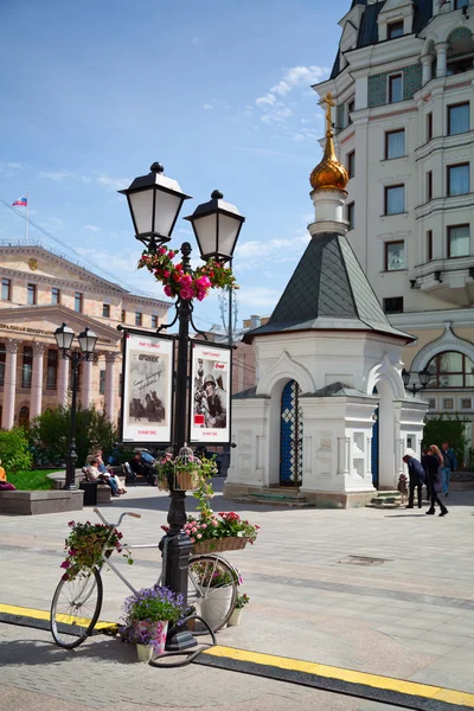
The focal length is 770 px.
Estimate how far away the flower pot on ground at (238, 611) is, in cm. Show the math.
Opposite edges: (245, 592), (232, 626)
Actual span: about 35.6 cm
Span in pixels = sqrt((245 - 232)^2 + (626 - 592)^2) = 36 px
Depth = focal length * actual span / span in pixels = 770 * 35.6 / 36 = 761.4 cm
